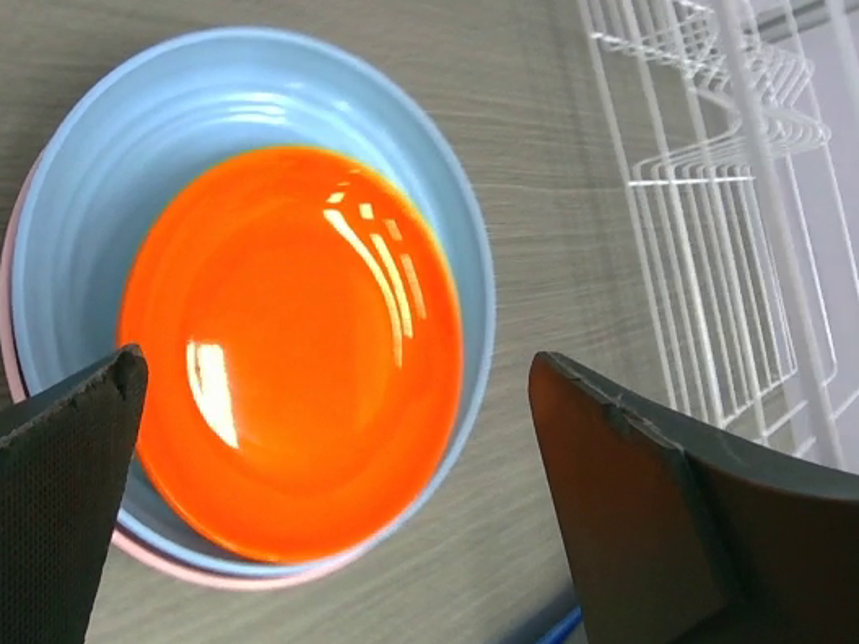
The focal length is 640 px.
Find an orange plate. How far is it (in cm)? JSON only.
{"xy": [293, 316], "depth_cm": 26.0}
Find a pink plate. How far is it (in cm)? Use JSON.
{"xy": [148, 556], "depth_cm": 19.4}
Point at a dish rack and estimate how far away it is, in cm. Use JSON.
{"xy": [749, 238], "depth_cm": 64.5}
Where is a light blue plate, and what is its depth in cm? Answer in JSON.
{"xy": [210, 96], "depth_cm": 24.1}
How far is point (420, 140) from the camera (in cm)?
28.6
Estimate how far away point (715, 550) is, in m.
0.077
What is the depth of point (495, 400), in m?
0.355
